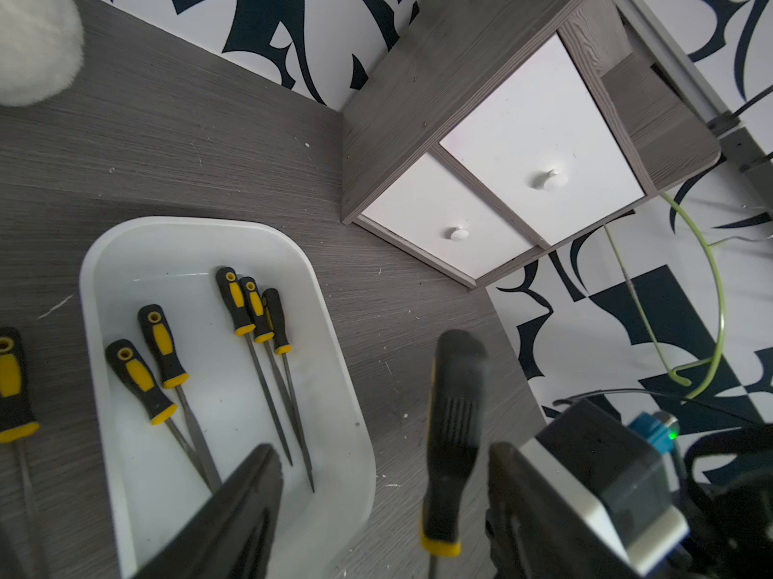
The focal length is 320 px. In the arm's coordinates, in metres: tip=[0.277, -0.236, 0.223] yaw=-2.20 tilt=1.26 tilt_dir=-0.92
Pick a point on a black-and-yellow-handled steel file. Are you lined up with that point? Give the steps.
Black-and-yellow-handled steel file: pixel (453, 427)
Spot straight below the gripper: (171, 517)
Gap right in the image ≈ 0.009 m
Gap up in the image ≈ 0.006 m
Image right, in the arm's axes = (cos(yaw), sin(yaw)) = (cos(-2.20), sin(-2.20)) = (-0.589, -0.808)
Image up, in the arm's axes = (-sin(yaw), cos(yaw)) = (0.808, -0.589)
Move = gap right · image right + gap up · image up = 0.009 · (-0.589, -0.808) + 0.006 · (0.808, -0.589) = (0.000, -0.011) m
Goal = tip + move = (0.277, -0.236) + (0.000, -0.011) = (0.277, -0.247) m
Length of the move = √(0.000² + (-0.011)²) = 0.011 m
Lined up (within 0.02 m)? 0.011 < 0.02, so yes
